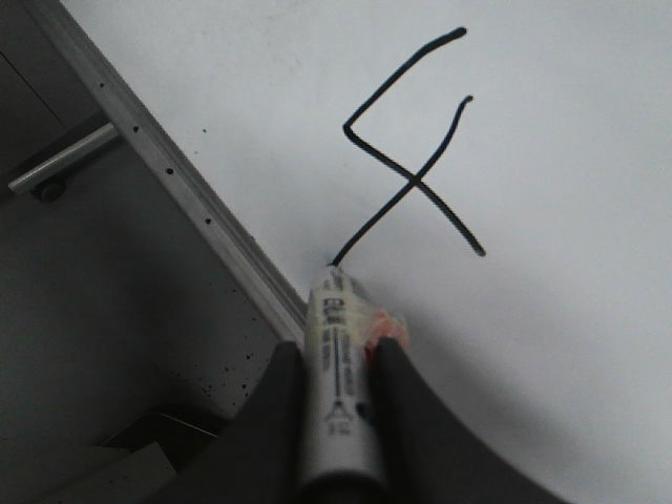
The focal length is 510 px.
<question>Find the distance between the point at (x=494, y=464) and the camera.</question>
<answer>6.9 cm.</answer>
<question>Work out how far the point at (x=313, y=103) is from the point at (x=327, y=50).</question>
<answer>1.9 cm.</answer>
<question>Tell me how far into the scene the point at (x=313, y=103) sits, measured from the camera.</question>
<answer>19.7 cm.</answer>
